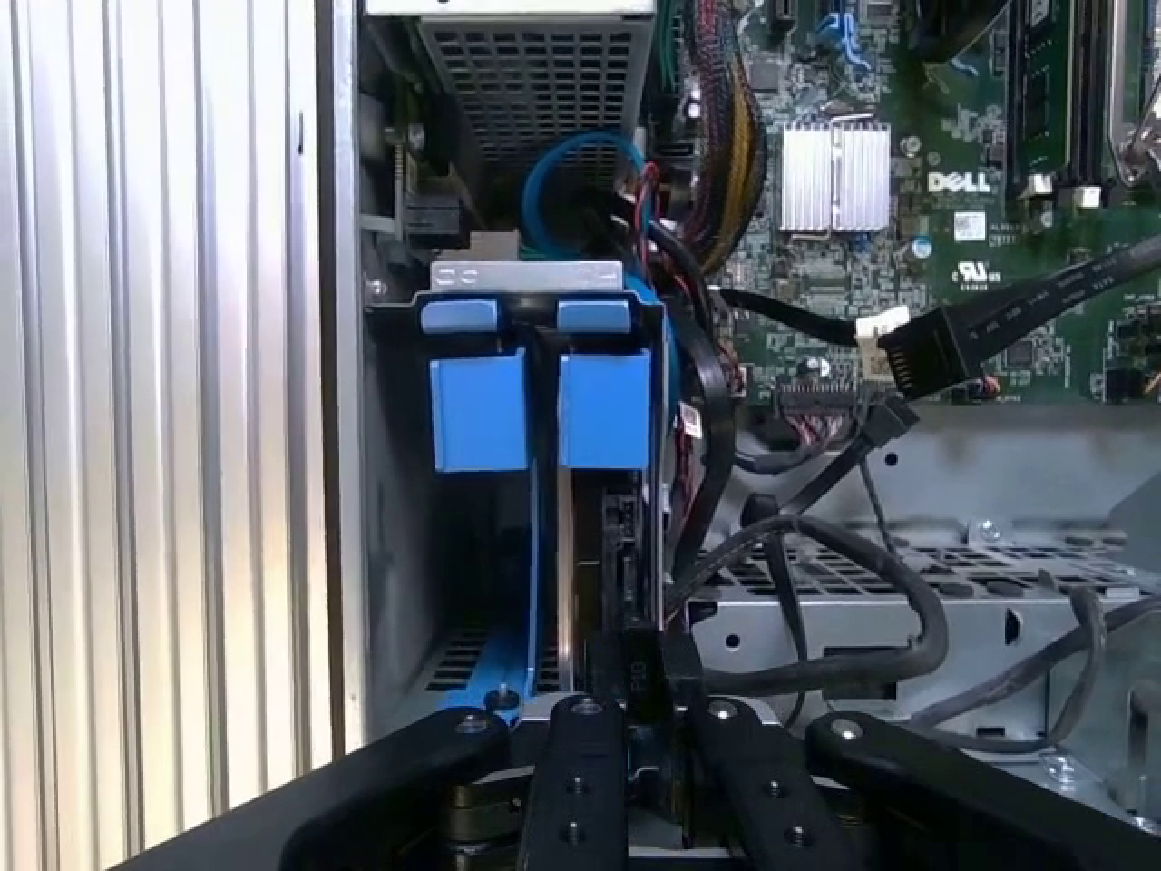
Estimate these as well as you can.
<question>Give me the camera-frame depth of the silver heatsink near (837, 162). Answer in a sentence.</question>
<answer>Measured from the camera, the silver heatsink near (837, 162) is 286 mm away.</answer>
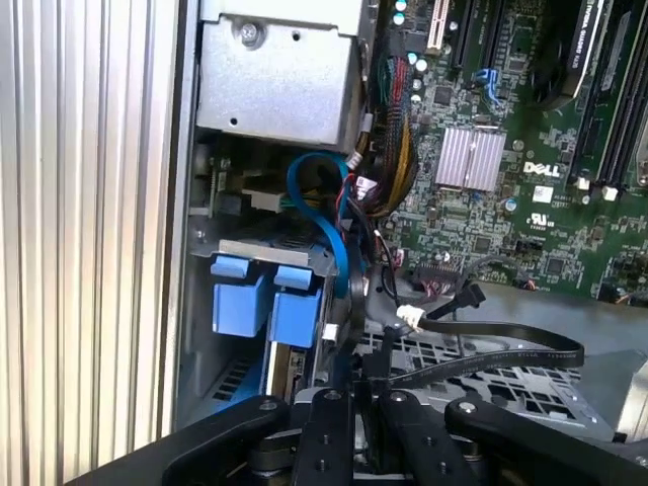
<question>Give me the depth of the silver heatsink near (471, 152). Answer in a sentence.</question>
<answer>Measured from the camera, the silver heatsink near (471, 152) is 290 mm away.</answer>
